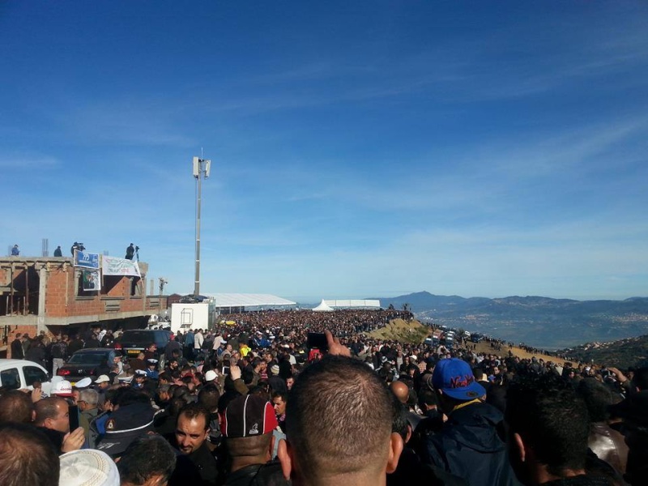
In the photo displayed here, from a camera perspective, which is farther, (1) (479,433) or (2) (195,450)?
(2) (195,450)

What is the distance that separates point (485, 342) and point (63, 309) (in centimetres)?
3914

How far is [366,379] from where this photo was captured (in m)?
1.63

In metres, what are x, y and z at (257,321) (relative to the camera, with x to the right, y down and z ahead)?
(-5.73, 6.78, 40.84)

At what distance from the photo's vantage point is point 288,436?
5.11 ft

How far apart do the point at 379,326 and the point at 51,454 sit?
4819cm

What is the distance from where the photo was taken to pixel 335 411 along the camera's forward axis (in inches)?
60.7

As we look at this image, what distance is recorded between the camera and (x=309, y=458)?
150 centimetres

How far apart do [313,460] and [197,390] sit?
7.10 meters

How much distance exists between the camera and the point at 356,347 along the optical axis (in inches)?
913

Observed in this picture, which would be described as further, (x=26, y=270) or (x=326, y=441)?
(x=26, y=270)

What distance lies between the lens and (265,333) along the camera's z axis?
2722 cm

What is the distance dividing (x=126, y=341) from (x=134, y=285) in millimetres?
17280

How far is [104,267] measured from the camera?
2703 cm

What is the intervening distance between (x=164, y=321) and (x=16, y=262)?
1102cm

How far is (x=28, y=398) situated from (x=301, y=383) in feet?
12.7

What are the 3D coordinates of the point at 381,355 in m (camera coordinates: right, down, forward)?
(2.21, 4.33, 18.19)

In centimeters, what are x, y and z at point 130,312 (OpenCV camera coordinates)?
(-1204, 430, 2923)

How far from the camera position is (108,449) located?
3820 millimetres

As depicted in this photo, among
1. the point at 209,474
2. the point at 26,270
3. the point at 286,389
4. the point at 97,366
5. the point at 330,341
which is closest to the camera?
the point at 330,341

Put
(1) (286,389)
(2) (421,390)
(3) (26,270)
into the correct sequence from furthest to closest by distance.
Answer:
(3) (26,270)
(1) (286,389)
(2) (421,390)

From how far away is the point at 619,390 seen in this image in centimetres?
966

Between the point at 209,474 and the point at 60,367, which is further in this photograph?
the point at 60,367
